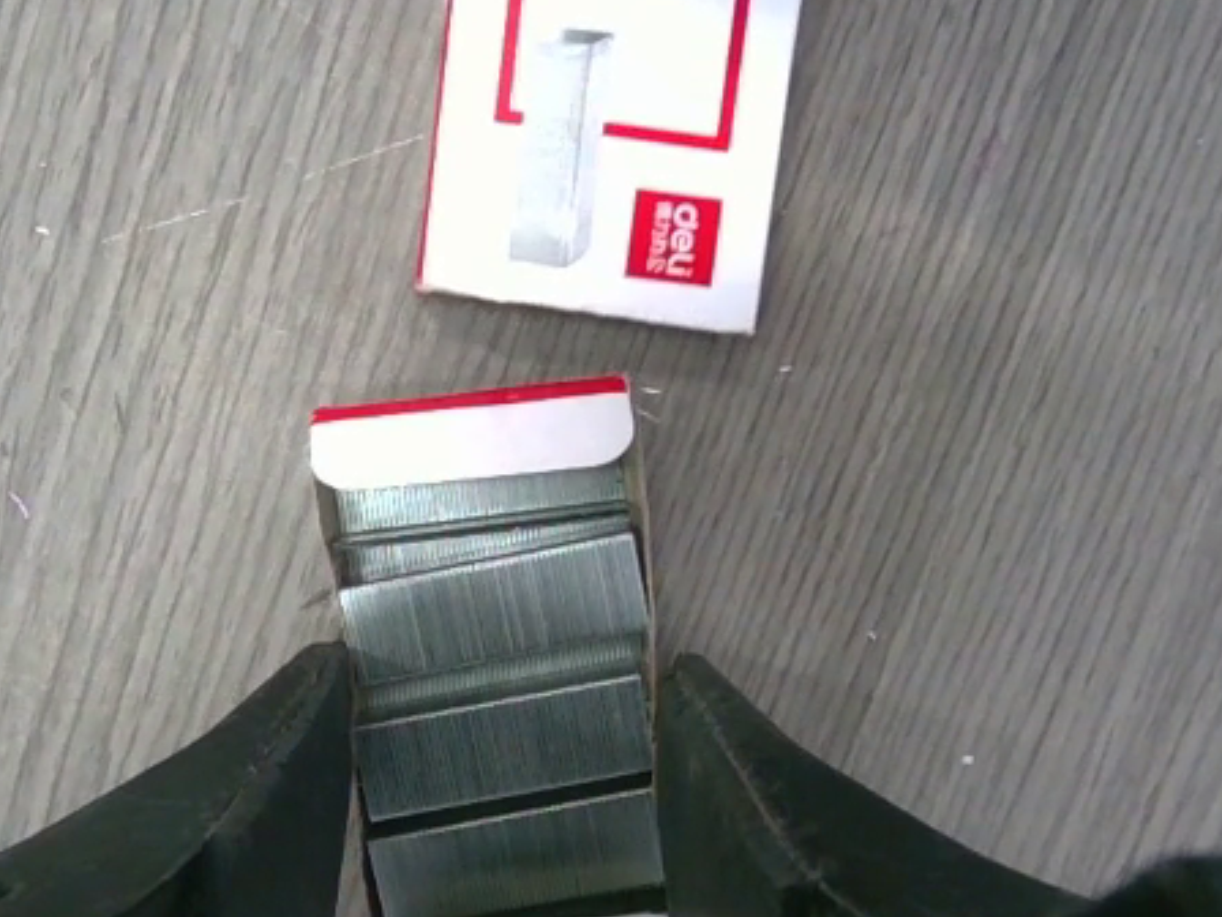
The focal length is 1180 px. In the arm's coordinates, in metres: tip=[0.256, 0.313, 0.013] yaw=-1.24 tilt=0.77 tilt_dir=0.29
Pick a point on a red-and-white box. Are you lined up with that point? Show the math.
Red-and-white box: pixel (620, 25)
Where the gripper would land if lowered vertically: (499, 675)
Gap right in the picture ~ 0.014 m
Gap up in the picture ~ 0.078 m
Picture right, in the arm's axes = (cos(yaw), sin(yaw)) = (cos(-1.24), sin(-1.24)) = (0.325, -0.946)
Picture up, in the arm's axes = (-sin(yaw), cos(yaw)) = (0.946, 0.325)
Move = gap right * picture right + gap up * picture up = 0.014 * (0.325, -0.946) + 0.078 * (0.946, 0.325) = (0.078, 0.012) m
Target = tip + move = (0.256, 0.313) + (0.078, 0.012) = (0.334, 0.325) m
Length of the move = sqrt(0.078**2 + 0.012**2) = 0.079 m
Lined up (within 0.02 m)? 0.079 >= 0.02, so no
